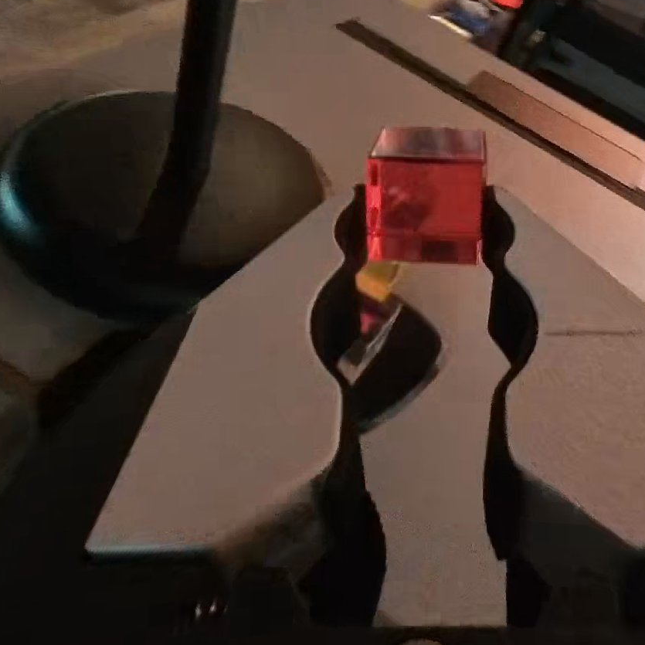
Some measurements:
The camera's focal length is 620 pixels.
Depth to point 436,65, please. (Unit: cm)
78.2 cm
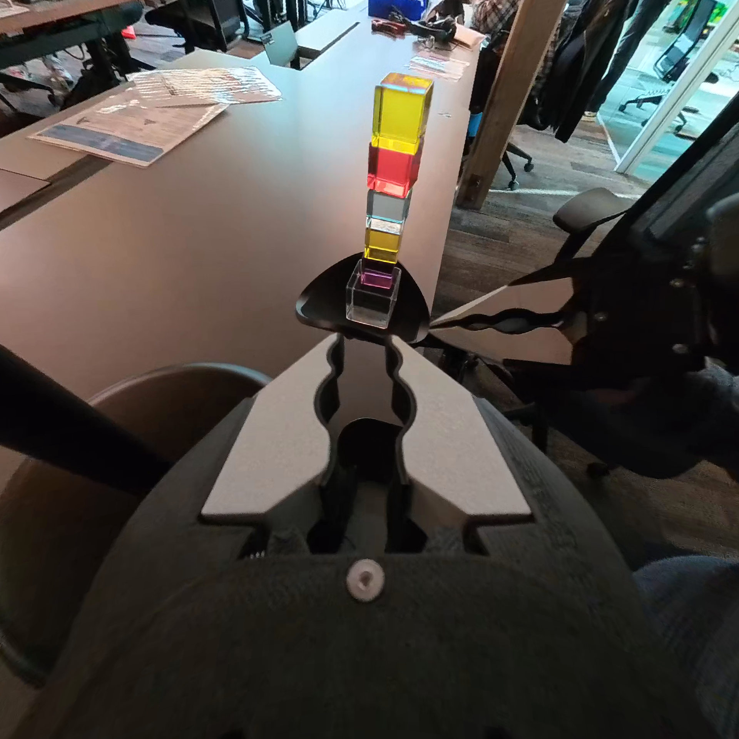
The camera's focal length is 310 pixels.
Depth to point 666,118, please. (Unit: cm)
234.1 cm
